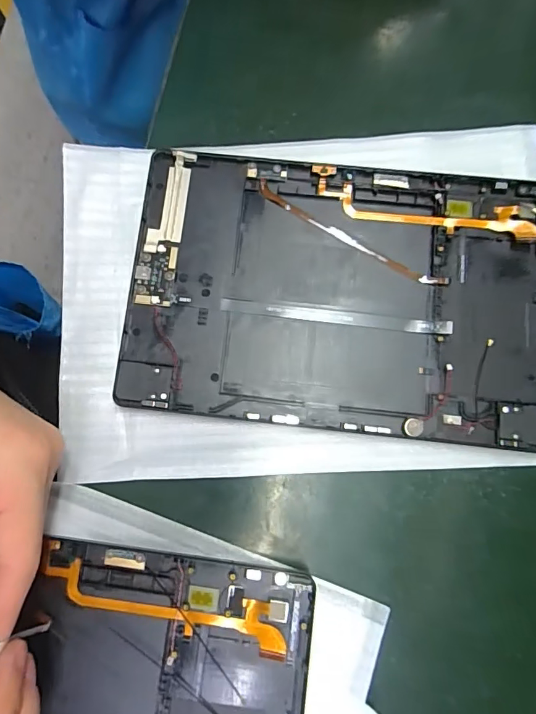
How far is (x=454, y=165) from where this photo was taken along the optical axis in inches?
11.03

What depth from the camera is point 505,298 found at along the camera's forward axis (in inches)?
10.47

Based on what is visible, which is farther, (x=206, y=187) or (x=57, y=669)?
(x=206, y=187)

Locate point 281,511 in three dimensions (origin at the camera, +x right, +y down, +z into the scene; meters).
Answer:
(0.007, 0.082, 0.238)

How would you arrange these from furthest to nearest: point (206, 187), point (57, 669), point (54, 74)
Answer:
point (54, 74) → point (206, 187) → point (57, 669)

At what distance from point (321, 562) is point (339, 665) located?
1.80 inches

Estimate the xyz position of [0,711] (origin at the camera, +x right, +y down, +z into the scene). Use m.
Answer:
(-0.100, 0.133, 0.157)

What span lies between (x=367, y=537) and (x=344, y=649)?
0.053 metres

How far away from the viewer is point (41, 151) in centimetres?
110.2

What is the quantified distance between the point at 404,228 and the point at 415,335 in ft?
0.217

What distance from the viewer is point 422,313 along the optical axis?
0.860ft

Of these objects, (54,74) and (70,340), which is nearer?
(70,340)

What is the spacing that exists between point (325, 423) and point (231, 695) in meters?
0.139

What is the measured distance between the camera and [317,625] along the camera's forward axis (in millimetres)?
216

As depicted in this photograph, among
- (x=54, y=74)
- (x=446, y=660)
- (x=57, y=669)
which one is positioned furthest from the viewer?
(x=54, y=74)

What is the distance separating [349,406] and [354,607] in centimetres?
10.0

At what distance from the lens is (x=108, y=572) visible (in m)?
0.214

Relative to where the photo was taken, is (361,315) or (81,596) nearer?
(81,596)

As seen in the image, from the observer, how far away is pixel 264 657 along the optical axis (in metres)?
0.208

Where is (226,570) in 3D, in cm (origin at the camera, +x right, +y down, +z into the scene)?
(-2.1, 10.5, 21.7)

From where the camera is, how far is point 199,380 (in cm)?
24.7

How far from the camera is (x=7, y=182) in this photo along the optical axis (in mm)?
1045

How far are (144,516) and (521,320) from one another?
0.763 feet
